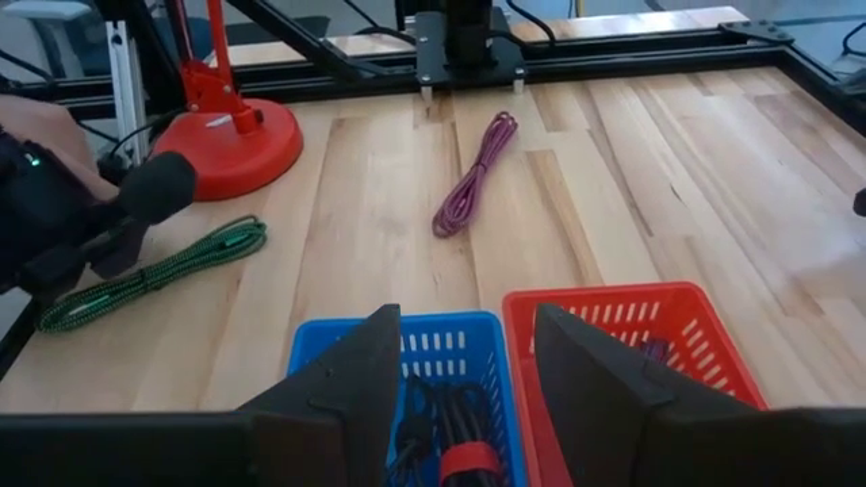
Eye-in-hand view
Q1. Turning the photo upside down by flipping it top to bottom, on which side would the red basket at pixel column 666, row 311 appear, left or right?
A1. right

Q2. With 12 o'clock as straight ahead, which is closer to the direction of the red basket at pixel column 666, row 311 for a viewer in front of the camera looking back at it: 3 o'clock or 9 o'clock?
A2. 9 o'clock

